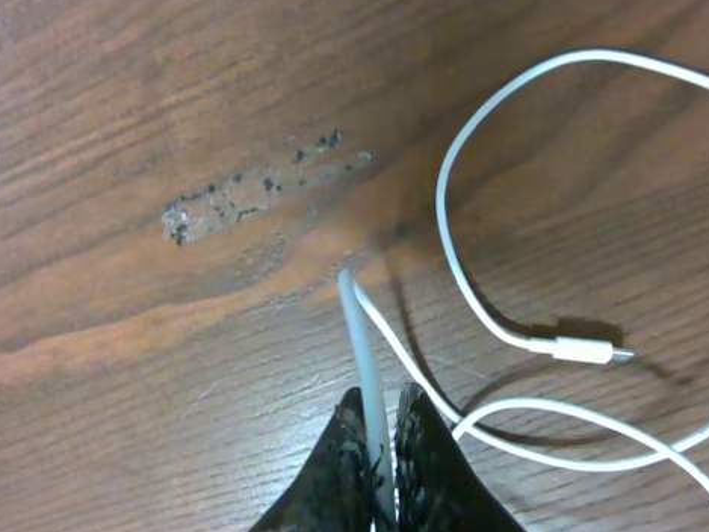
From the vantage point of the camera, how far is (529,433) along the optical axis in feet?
0.54

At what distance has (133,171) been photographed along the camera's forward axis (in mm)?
188

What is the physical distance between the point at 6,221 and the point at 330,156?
134 mm

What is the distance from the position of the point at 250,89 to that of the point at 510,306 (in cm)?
11.9

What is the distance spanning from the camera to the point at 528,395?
0.541 feet

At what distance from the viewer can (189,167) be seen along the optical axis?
183 mm

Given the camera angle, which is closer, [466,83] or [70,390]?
[466,83]

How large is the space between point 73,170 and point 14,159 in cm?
2.6

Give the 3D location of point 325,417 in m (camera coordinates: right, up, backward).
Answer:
(-0.010, -0.055, -0.179)

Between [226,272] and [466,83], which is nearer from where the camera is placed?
[466,83]

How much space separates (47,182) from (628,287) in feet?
0.71

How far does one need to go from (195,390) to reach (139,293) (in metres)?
0.04

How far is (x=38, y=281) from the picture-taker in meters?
0.20

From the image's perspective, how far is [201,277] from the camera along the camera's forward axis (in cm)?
18.5

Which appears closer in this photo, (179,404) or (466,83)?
(466,83)

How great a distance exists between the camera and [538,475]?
16.6cm

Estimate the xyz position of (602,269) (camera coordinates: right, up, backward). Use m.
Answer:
(0.082, -0.001, -0.158)

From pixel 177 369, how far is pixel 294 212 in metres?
0.07

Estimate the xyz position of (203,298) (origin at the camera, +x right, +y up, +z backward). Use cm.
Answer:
(-5.6, -1.2, -18.5)

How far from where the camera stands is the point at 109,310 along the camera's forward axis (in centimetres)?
19.3

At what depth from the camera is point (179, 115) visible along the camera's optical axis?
18.3cm
